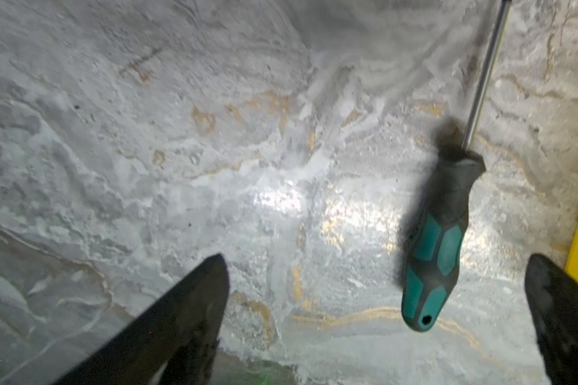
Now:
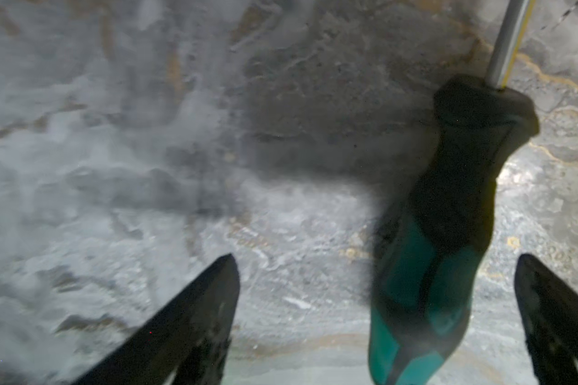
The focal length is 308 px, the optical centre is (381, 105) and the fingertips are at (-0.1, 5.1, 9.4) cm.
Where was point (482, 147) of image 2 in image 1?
[461, 177]
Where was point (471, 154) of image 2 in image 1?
[456, 181]
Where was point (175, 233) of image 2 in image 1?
[291, 232]
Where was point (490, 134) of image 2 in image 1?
[464, 171]
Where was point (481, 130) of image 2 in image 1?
[460, 169]
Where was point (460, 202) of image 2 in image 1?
[451, 204]
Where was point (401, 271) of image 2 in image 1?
[424, 242]
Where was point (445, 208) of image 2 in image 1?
[445, 207]
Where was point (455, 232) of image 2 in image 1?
[451, 219]
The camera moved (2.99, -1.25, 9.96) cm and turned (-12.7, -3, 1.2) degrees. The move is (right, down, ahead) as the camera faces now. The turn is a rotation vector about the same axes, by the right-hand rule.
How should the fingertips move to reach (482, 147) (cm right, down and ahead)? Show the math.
Match in image 1: (461, 177)
Lens distortion: small, but non-square pixels can throw off triangulation
Estimated depth ≈ 7.9 cm
Right of the camera = (x - centre x) × depth / focal length = (482 - 381) × 7.9 / 308 = 2.6 cm
Down from the camera = (y - centre y) × depth / focal length = (147 - 105) × 7.9 / 308 = 1.1 cm
Offset = (right, down, depth) - fingertips = (2.6, 1.1, 7.9) - (-0.1, 5.1, 9.4) = (2.7, -4.0, -1.5) cm
Between the fingers? no
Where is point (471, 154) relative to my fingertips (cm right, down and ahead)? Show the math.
Match in image 1: (456, 181)
Lens distortion: small, but non-square pixels can throw off triangulation
Estimated depth ≈ 8.0 cm
Right of the camera = (x - centre x) × depth / focal length = (471 - 381) × 8.0 / 308 = 2.3 cm
Down from the camera = (y - centre y) × depth / focal length = (154 - 105) × 8.0 / 308 = 1.3 cm
Offset = (right, down, depth) - fingertips = (2.3, 1.3, 8.0) - (-0.1, 5.1, 9.4) = (2.4, -3.8, -1.4) cm
Between the fingers? no
